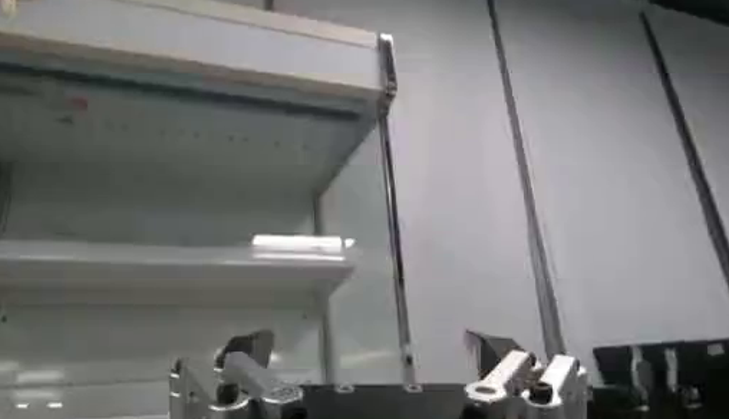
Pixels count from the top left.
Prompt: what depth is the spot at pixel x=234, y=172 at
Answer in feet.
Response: 4.7 ft

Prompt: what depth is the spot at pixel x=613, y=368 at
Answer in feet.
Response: 6.7 ft

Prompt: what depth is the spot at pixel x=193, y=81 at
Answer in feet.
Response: 3.4 ft

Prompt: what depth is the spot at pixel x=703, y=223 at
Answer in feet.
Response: 8.7 ft

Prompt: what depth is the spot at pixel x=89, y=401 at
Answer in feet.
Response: 3.7 ft

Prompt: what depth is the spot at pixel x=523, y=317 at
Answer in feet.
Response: 6.6 ft

